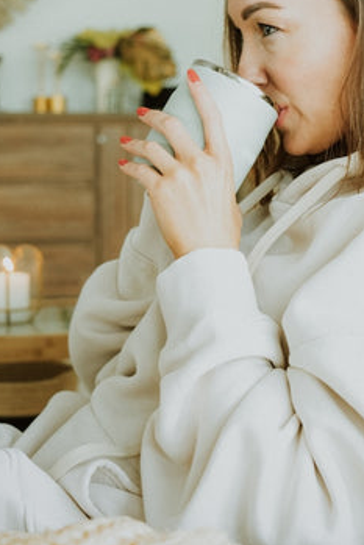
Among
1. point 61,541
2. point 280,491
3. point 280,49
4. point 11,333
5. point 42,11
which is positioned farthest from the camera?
point 42,11

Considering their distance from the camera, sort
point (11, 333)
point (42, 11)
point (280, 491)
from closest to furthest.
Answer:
point (280, 491), point (11, 333), point (42, 11)

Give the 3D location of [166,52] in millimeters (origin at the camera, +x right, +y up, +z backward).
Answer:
(-82, 1153, -5366)

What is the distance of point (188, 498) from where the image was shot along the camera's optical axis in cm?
92

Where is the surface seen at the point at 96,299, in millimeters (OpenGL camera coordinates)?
(-113, -35, -1366)

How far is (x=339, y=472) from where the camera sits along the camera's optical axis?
33.4 inches

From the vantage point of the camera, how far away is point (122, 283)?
135 centimetres

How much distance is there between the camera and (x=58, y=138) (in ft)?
16.8

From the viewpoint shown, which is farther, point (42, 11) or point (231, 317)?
point (42, 11)

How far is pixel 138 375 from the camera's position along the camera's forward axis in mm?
1119

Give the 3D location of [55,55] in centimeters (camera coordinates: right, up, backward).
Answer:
(-68, 117, -553)

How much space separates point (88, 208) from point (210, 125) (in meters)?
4.19

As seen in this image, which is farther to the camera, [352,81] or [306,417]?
[352,81]

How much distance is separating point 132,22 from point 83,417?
4726mm

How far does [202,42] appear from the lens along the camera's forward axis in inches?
226

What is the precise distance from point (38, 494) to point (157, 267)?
0.38 m

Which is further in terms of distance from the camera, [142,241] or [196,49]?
[196,49]

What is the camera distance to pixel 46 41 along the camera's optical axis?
5.59 m

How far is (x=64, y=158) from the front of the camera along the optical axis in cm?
514

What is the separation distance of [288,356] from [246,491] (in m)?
0.15

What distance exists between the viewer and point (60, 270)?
205 inches

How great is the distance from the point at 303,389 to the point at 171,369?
5.7 inches

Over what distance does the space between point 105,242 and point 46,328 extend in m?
2.55
